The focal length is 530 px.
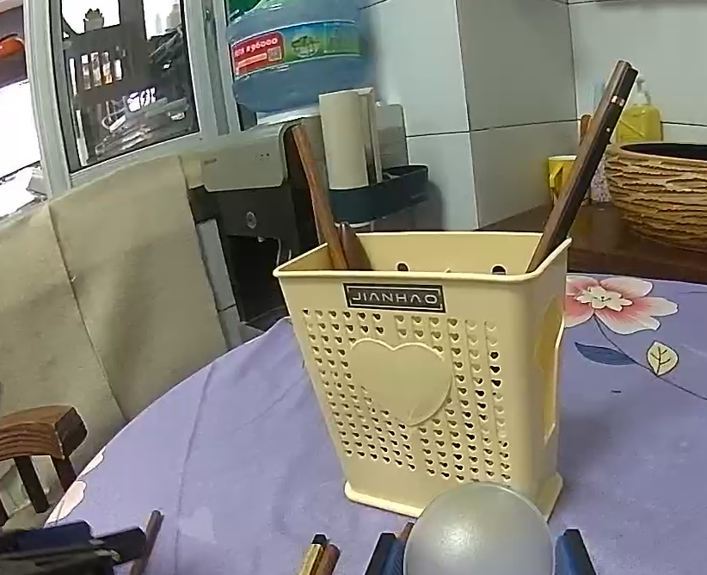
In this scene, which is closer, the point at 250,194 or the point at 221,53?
the point at 250,194

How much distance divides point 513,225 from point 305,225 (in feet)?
1.237

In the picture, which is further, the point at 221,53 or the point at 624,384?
the point at 221,53

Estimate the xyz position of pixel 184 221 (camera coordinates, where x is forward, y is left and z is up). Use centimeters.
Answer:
(111.6, 37.2, 15.5)

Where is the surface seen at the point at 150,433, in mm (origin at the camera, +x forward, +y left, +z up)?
(469, 199, -126)

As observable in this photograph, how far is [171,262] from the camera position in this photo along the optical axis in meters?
1.108

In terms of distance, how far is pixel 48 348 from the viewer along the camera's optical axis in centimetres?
94.3

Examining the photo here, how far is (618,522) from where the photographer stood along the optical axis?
244 mm

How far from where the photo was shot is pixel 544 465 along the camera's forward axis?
0.255 metres

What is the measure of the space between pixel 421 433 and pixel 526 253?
10.9 centimetres

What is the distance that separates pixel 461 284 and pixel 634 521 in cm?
17.0

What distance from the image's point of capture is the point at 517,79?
98.4 cm

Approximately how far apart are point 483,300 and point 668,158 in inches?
23.05

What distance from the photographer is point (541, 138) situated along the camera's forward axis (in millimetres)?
1058

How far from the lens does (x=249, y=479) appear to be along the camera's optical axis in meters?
0.366

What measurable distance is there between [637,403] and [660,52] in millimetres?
955

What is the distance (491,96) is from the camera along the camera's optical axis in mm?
942

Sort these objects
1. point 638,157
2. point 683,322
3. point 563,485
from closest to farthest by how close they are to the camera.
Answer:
point 563,485, point 683,322, point 638,157

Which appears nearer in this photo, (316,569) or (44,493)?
(316,569)

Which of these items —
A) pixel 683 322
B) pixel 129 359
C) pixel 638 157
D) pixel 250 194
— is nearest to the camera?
pixel 683 322

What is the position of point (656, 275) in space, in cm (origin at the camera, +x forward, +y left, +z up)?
(64.9, -41.3, 3.3)

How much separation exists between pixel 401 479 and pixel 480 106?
802 mm

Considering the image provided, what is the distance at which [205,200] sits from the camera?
1.127 metres
